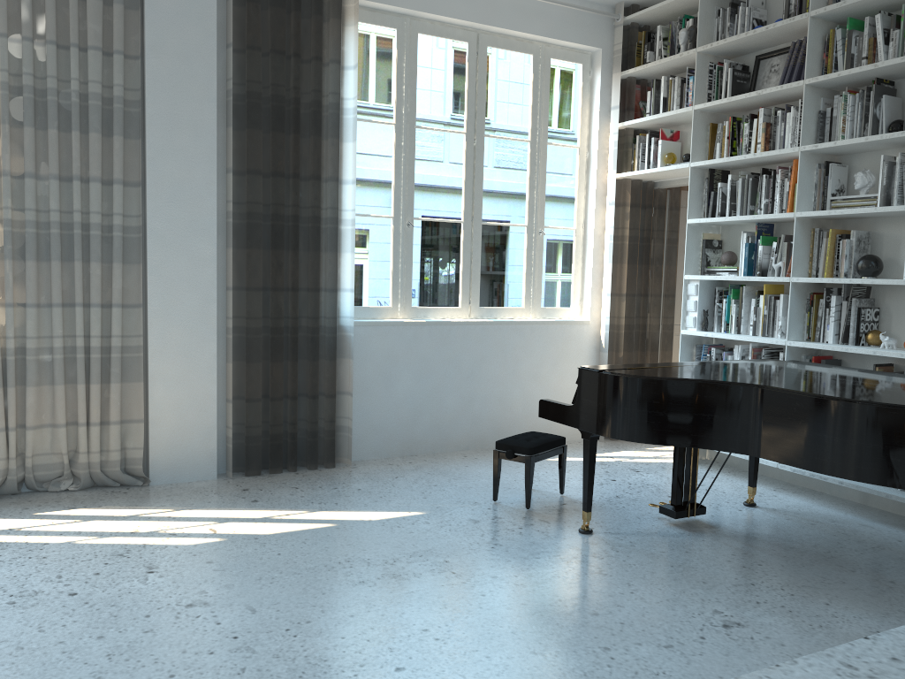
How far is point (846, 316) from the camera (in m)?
4.340
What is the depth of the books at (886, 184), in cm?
418.1
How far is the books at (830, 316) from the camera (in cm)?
449.4
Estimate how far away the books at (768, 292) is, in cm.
485.2
